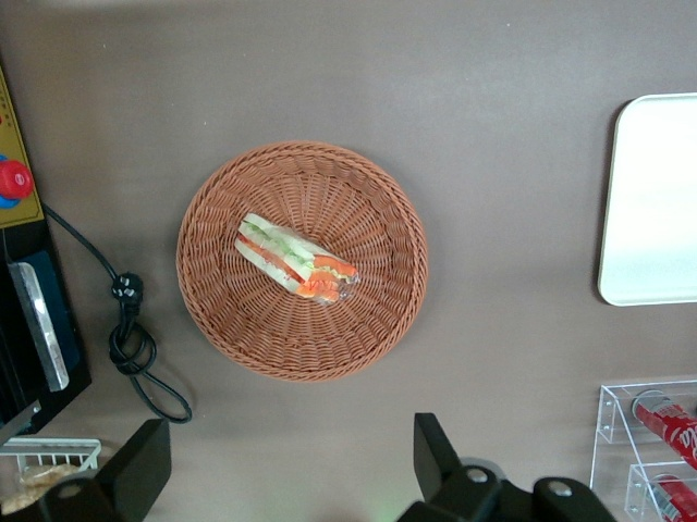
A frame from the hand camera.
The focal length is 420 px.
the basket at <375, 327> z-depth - 21 in
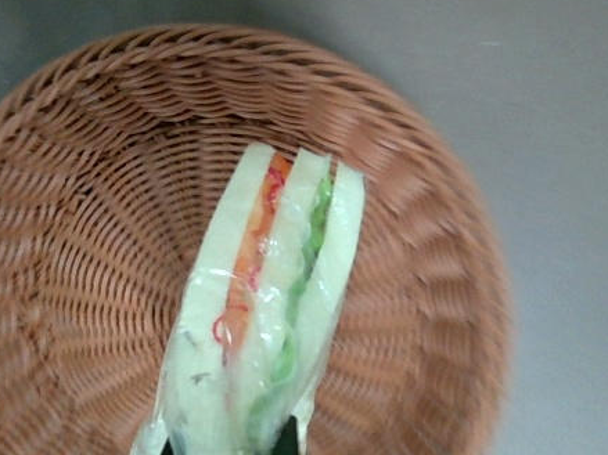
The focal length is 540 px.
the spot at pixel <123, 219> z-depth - 12 in
